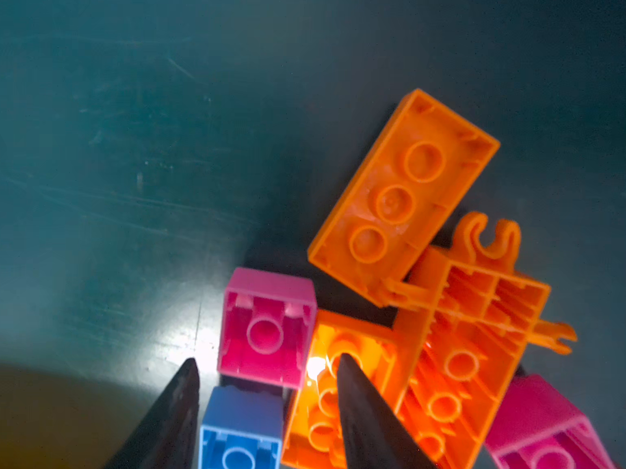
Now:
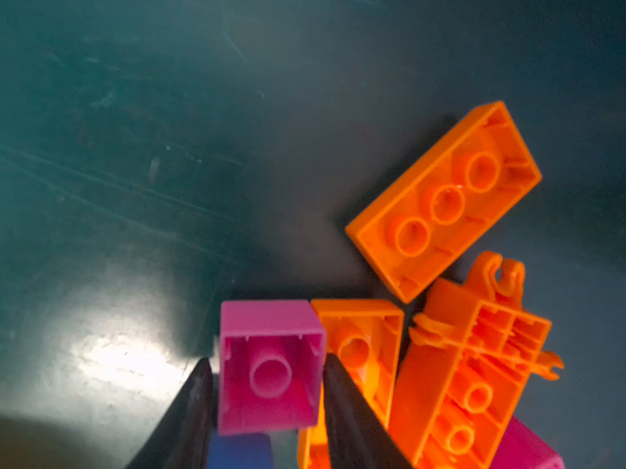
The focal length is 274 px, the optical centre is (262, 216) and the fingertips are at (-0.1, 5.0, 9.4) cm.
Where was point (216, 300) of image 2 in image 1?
[209, 278]
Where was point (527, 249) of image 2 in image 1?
[531, 198]
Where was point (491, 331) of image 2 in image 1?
[471, 294]
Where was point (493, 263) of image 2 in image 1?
[475, 224]
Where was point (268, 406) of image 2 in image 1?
[264, 362]
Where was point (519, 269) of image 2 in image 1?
[512, 230]
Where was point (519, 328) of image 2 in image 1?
[510, 291]
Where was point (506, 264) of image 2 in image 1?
[499, 225]
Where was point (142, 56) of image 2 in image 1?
[114, 96]
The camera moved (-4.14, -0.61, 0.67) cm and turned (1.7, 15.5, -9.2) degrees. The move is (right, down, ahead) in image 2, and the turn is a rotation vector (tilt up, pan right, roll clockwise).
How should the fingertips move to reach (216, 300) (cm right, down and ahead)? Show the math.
Same point in image 1: (209, 278)
Lens distortion: small
Corrected for the turn = (209, 278) rotated by (-1.7, -15.5, 9.2) degrees = (114, 277)
Shift in x = 114 - 216 = -102 px
Pixels from centre = 114 - 262 = -148 px
Depth = (focal length · move right - pixels from centre · move ahead) / shift = (274 · (-4.14) - (-148) · 0.67) / (-102) = (-1134.36 - (-99.16)) / (-102) = -1035.2 / (-102) = 10.1 cm
Right of the camera ≈ -1.7 cm
Down from the camera ≈ 2.9 cm
Offset = (right, down, depth) - fingertips = (-1.7, 2.9, 10.1) - (-0.1, 5.0, 9.4) = (-1.6, -2.1, 0.7) cm
Between the fingers? no
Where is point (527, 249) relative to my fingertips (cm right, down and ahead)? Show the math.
Same point in image 1: (531, 198)
Lens distortion: small
Corrected for the turn = (531, 198) rotated by (-1.7, -15.5, 9.2) degrees = (413, 239)
Shift in x = 413 - 527 = -114 px
Pixels from centre = 413 - 262 = 151 px
Depth = (focal length · move right - pixels from centre · move ahead) / shift = (274 · (-4.14) - 151 · 0.67) / (-114) = (-1134.36 - 101.17) / (-114) = -1235.53 / (-114) = 10.8 cm
Right of the camera = (x - centre x) · depth / focal length = (527 - 262) · 10.8 / 274 = 10.4 cm
Down from the camera = (y - centre y) · depth / focal length = (249 - 216) · 10.8 / 274 = 1.3 cm
Offset = (right, down, depth) - fingertips = (10.4, 1.3, 10.8) - (-0.1, 5.0, 9.4) = (10.5, -3.7, 1.4) cm
Between the fingers? no
